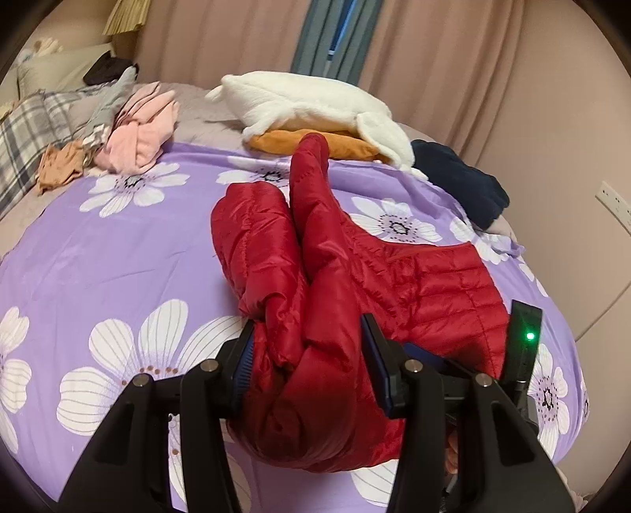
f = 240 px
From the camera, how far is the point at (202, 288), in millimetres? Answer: 248 mm
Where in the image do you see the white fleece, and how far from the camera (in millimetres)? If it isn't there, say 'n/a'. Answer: (311, 103), 443 mm
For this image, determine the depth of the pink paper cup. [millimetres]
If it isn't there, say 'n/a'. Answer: n/a
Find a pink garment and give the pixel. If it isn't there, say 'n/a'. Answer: (142, 130)
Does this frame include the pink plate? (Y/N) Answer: N
